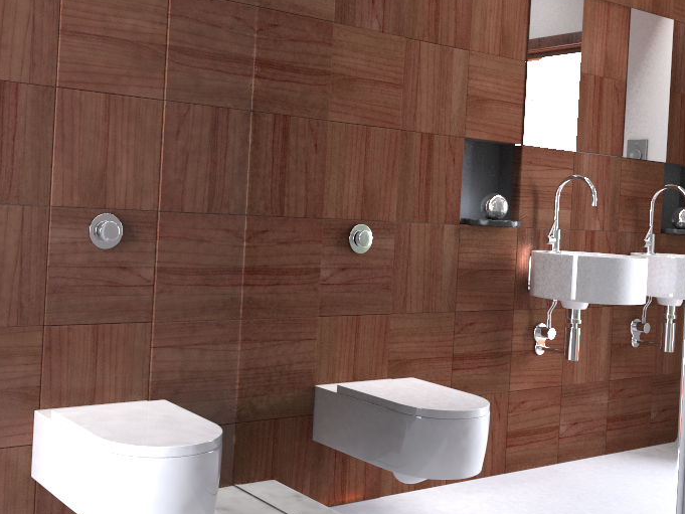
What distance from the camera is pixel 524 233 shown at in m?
1.86

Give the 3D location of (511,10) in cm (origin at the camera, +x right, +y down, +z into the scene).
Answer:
(36, -52, 189)

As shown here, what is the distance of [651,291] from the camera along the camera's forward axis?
5.38 ft

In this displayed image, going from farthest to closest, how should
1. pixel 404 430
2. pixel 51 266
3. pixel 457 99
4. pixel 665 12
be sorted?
pixel 51 266 → pixel 404 430 → pixel 457 99 → pixel 665 12

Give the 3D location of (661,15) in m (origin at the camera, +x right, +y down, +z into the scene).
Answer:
(0.57, -0.43, 1.62)

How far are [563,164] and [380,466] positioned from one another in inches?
34.6

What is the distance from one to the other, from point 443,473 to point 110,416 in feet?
2.72

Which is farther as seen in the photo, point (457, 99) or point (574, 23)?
point (457, 99)

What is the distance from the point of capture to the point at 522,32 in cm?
187

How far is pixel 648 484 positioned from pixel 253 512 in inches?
48.2

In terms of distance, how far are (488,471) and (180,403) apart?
103 cm

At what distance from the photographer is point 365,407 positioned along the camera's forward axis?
2.26 meters

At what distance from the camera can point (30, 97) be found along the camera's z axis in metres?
2.27

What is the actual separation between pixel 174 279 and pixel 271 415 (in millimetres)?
482

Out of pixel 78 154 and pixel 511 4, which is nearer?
pixel 511 4

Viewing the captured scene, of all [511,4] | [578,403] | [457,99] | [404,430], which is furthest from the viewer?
[404,430]

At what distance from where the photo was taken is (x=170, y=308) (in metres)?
2.56

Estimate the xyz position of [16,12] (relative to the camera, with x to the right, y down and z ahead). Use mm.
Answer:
(-840, -630, 2228)

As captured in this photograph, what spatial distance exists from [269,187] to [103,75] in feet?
1.87

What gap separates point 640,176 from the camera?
1.66 metres

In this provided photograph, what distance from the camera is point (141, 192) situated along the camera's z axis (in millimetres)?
2482

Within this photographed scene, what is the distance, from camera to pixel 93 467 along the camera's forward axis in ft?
6.70

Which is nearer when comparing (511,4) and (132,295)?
(511,4)
